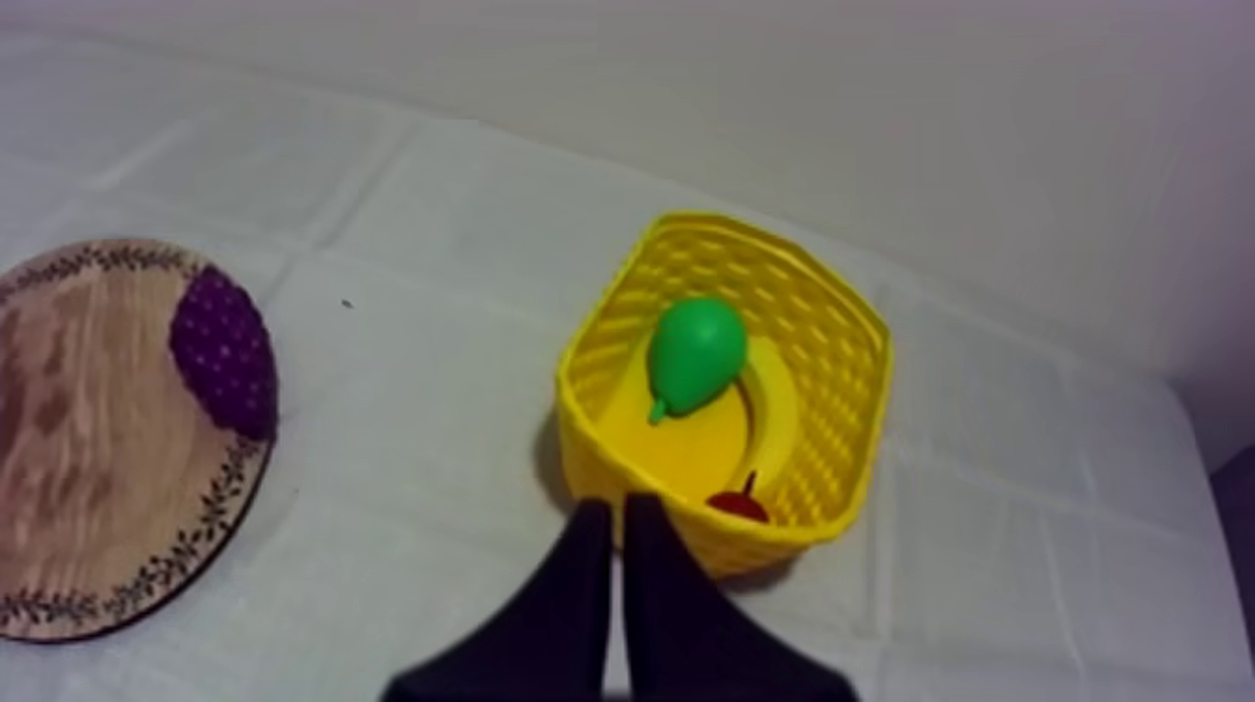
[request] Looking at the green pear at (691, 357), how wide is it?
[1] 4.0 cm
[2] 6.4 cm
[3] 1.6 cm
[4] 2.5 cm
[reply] [2]
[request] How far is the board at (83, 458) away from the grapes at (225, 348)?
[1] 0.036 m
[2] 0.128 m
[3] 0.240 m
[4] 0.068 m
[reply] [2]
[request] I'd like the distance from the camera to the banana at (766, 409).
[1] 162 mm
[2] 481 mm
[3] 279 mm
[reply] [2]
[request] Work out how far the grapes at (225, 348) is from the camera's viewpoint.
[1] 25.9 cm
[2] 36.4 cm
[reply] [2]
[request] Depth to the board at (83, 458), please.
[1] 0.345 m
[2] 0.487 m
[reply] [1]
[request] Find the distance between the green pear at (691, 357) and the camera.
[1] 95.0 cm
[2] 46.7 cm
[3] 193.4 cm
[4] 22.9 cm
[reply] [2]
